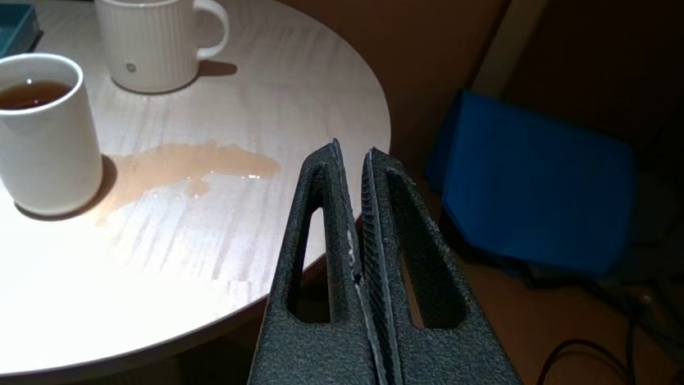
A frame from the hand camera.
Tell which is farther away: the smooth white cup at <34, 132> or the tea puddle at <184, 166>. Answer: The more distant is the tea puddle.
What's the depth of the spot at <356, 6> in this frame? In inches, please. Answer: 31.1 inches from the camera.
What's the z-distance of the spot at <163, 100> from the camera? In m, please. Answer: Roughly 0.509 metres from the viewpoint.
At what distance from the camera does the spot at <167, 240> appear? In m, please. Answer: I'd say 0.382 metres.
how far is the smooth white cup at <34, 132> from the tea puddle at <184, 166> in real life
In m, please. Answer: I'd say 0.134 metres.
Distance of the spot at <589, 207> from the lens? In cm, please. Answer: I'd say 79.6 centimetres.
